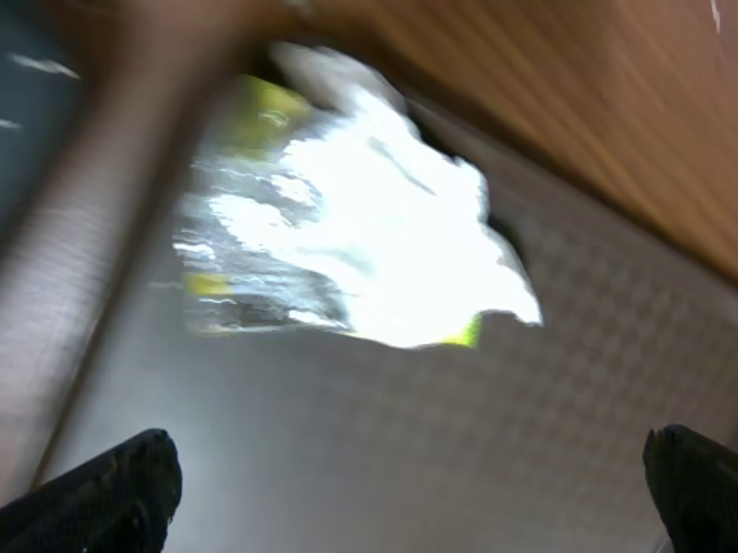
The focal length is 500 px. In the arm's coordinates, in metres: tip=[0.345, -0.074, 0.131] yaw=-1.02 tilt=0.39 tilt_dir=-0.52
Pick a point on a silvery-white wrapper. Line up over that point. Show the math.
Silvery-white wrapper: pixel (335, 228)
Where the gripper would land: (312, 291)
Error right in the image ≈ 0.009 m
Error up in the image ≈ 0.025 m
Image right, in the arm's axes = (cos(yaw), sin(yaw)) = (cos(-1.02), sin(-1.02)) = (0.523, -0.852)
Image up, in the arm's axes = (-sin(yaw), cos(yaw)) = (0.852, 0.523)
Move = error right × image right + error up × image up = 0.009 × (0.523, -0.852) + 0.025 × (0.852, 0.523) = (0.026, 0.005) m
Goal = tip + move = (0.345, -0.074) + (0.026, 0.005) = (0.371, -0.069) m
Length of the move = √(0.026² + 0.005²) = 0.026 m
Lined up before the move (within 0.02 m)? 0.026 ≥ 0.02, so no
